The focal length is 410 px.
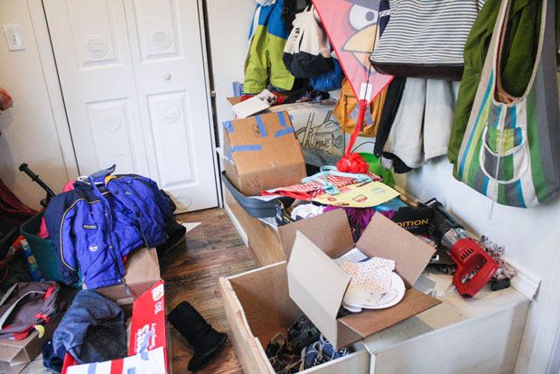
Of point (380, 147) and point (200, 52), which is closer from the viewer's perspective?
point (380, 147)

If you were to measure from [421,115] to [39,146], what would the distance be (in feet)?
6.72

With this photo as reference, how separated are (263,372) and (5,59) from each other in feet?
6.81

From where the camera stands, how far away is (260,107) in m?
2.17

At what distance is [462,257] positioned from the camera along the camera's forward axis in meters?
1.27

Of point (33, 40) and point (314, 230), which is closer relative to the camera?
point (314, 230)

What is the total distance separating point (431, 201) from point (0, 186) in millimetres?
2155

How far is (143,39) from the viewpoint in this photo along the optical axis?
2303mm

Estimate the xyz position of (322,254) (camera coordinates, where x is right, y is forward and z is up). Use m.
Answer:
(0.11, 1.03, -0.17)

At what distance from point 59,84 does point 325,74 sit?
1446 millimetres

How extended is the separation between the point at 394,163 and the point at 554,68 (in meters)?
0.73

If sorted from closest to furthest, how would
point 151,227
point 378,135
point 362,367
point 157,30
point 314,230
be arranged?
point 362,367, point 314,230, point 378,135, point 151,227, point 157,30

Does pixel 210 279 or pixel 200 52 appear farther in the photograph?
pixel 200 52

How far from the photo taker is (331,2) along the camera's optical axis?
1.65 meters

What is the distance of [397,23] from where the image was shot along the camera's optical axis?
134cm

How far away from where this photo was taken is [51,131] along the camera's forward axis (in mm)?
2322

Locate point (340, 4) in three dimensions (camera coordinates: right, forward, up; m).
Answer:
(0.24, 1.63, 0.72)

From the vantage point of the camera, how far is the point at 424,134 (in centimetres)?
142

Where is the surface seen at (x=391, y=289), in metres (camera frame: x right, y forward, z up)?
(0.31, 1.13, -0.28)

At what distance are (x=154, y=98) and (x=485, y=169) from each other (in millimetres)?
1931

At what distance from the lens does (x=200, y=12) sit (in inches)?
92.8

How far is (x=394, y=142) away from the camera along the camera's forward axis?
1543 mm

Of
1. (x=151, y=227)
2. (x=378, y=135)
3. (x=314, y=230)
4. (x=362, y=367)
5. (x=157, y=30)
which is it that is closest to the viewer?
(x=362, y=367)
